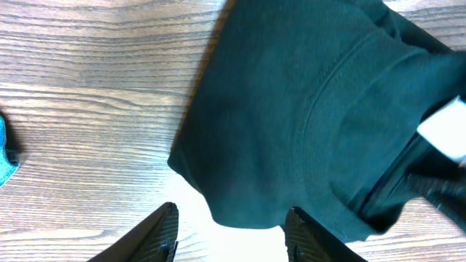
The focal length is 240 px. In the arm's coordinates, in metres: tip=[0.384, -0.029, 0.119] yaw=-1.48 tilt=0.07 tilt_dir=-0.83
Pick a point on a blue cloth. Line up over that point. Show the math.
Blue cloth: at (12, 164)
Where the gripper would land: (225, 112)
Error right in the image ≈ -0.182 m
Error up in the image ≈ -0.038 m
Image right, in the arm's axes = (cos(yaw), sin(yaw)) = (cos(-1.48), sin(-1.48)) = (0.091, -0.996)
Image up, in the arm's axes = (-sin(yaw), cos(yaw)) = (0.996, 0.091)
Move = error right × image right + error up × image up = -0.182 × (0.091, -0.996) + (-0.038) × (0.996, 0.091) = (-0.054, 0.178) m
Target = tip + move = (0.384, -0.029) + (-0.054, 0.178) = (0.330, 0.149) m
Distance to move = √((-0.054)² + 0.178²) = 0.186 m
Lined up already (within 0.02 m)? 0.186 ≥ 0.02, so no
